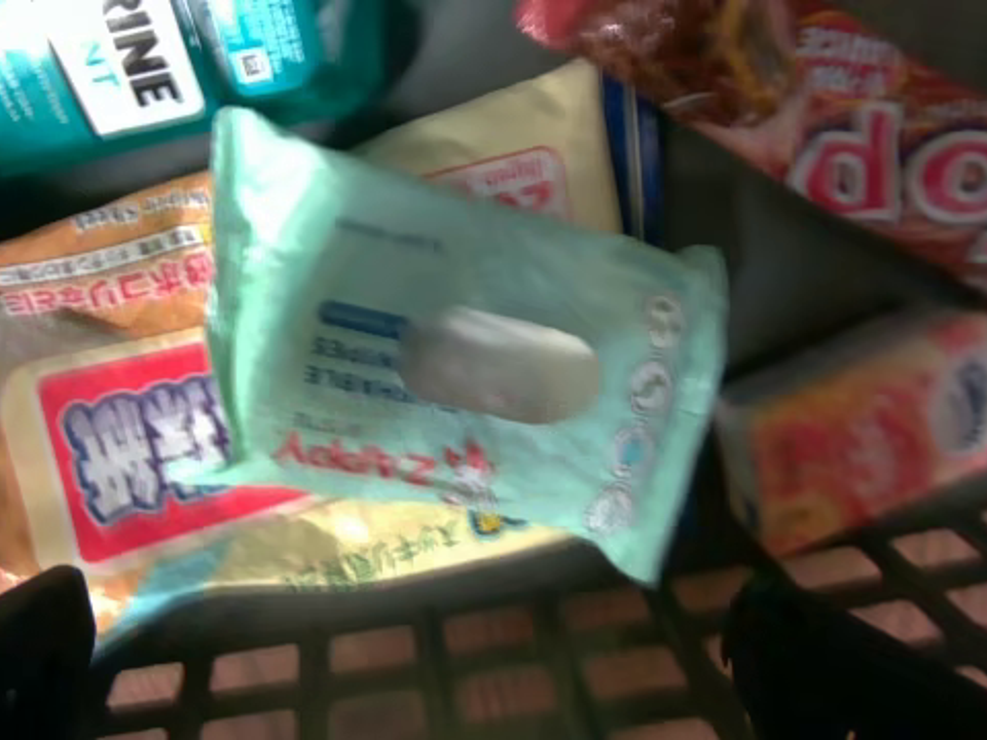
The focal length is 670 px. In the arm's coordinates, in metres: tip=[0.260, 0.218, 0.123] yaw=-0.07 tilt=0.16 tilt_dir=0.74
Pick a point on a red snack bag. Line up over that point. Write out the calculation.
Red snack bag: at (895, 142)
Going straight down, the gripper lands at: (374, 440)
Offset right in the image ≈ 0.132 m
Offset up in the image ≈ 0.063 m
Image right, in the arm's axes = (cos(yaw), sin(yaw)) = (cos(-0.07), sin(-0.07)) = (0.998, -0.070)
Image up, in the arm's axes = (-sin(yaw), cos(yaw)) = (0.070, 0.998)
Move = offset right × image right + offset up × image up = 0.132 × (0.998, -0.070) + 0.063 × (0.070, 0.998) = (0.136, 0.054) m
Goal = tip + move = (0.260, 0.218) + (0.136, 0.054) = (0.396, 0.272) m
Length of the move = √(0.136² + 0.054²) = 0.146 m
Already lined up (within 0.02 m)? 0.146 ≥ 0.02, so no
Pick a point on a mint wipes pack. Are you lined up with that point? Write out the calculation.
Mint wipes pack: at (451, 371)
Going straight down, the gripper lands at: (374, 440)
Offset right in the image ≈ 0.017 m
Offset up in the image ≈ 0.015 m
Image right, in the arm's axes = (cos(yaw), sin(yaw)) = (cos(-0.07), sin(-0.07)) = (0.998, -0.070)
Image up, in the arm's axes = (-sin(yaw), cos(yaw)) = (0.070, 0.998)
Move = offset right × image right + offset up × image up = 0.017 × (0.998, -0.070) + 0.015 × (0.070, 0.998) = (0.018, 0.014) m
Goal = tip + move = (0.260, 0.218) + (0.018, 0.014) = (0.278, 0.232) m
Length of the move = √(0.018² + 0.014²) = 0.023 m
Lined up (within 0.02 m)? 0.023 ≥ 0.02, so no
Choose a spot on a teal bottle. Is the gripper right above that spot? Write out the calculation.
Teal bottle: at (52, 83)
Going straight down, the gripper lands at: (374, 440)
Offset right in the image ≈ -0.063 m
Offset up in the image ≈ 0.074 m
Image right, in the arm's axes = (cos(yaw), sin(yaw)) = (cos(-0.07), sin(-0.07)) = (0.998, -0.070)
Image up, in the arm's axes = (-sin(yaw), cos(yaw)) = (0.070, 0.998)
Move = offset right × image right + offset up × image up = -0.063 × (0.998, -0.070) + 0.074 × (0.070, 0.998) = (-0.058, 0.078) m
Goal = tip + move = (0.260, 0.218) + (-0.058, 0.078) = (0.202, 0.296) m
Length of the move = √((-0.058)² + 0.078²) = 0.097 m
Lined up (within 0.02 m)? 0.097 ≥ 0.02, so no
